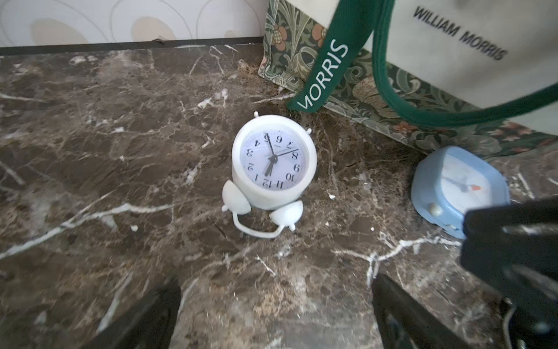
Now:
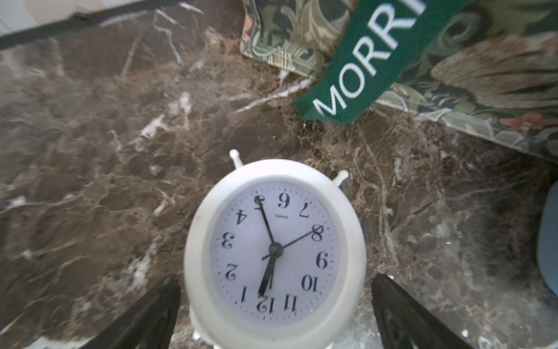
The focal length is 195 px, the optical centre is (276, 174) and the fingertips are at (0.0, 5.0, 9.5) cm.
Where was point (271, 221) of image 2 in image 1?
[273, 146]
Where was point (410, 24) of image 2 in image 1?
[336, 67]
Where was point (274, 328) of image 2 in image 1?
[271, 191]
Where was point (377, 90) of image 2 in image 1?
[325, 96]
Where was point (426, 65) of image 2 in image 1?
[349, 89]
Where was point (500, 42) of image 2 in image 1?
[371, 79]
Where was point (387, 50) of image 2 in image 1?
[329, 77]
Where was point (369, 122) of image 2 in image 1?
[325, 118]
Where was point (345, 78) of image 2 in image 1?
[312, 91]
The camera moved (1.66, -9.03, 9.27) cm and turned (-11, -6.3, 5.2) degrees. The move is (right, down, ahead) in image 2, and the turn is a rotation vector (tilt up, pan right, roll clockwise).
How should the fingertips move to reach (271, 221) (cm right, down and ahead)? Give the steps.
Match in image 1: (273, 146)
Lens distortion: small
With the camera's turn undone = (273, 146) rotated by (11, 6.3, -5.2) degrees = (290, 105)
Parallax in y = 105 - 221 = -116 px
Pixels from centre = 105 - 174 = -69 px
Depth = (focal length · move down - pixels from centre · move ahead) / parallax = (195 · (-9.03) - (-69) · 9.27) / (-116) = (-1760.85 - (-639.63)) / (-116) = -1121.22 / (-116) = 9.7 cm
Right of the camera = (x - centre x) · depth / focal length = (271 - 276) · 9.7 / 195 = -0.2 cm
Down from the camera = (y - centre y) · depth / focal length = (221 - 174) · 9.7 / 195 = 2.3 cm
From the fingertips = (right, down, depth) - fingertips = (-0.2, 2.3, 9.7) - (0.0, 5.0, 9.5) = (-0.2, -2.7, 0.2) cm
Would the fingertips close on that exact spot? no
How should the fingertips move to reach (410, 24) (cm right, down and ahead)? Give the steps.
Match in image 1: (336, 67)
Lens distortion: small
With the camera's turn undone = (336, 67) rotated by (11, 6.3, -5.2) degrees = (357, -2)
Parallax in x = 357 - 410 = -53 px
Pixels from centre = 357 - 276 = 81 px
Depth = (focal length · move right - pixels from centre · move ahead) / parallax = (195 · 1.66 - 81 · 9.27) / (-53) = (323.7 - 750.87) / (-53) = -427.17 / (-53) = 8.1 cm
Right of the camera ≈ 5.5 cm
Down from the camera ≈ -5.8 cm
From the fingertips = (right, down, depth) - fingertips = (5.5, -5.8, 8.1) - (0.0, 5.0, 9.5) = (5.5, -10.8, -1.4) cm
Would the fingertips close on that exact spot? no
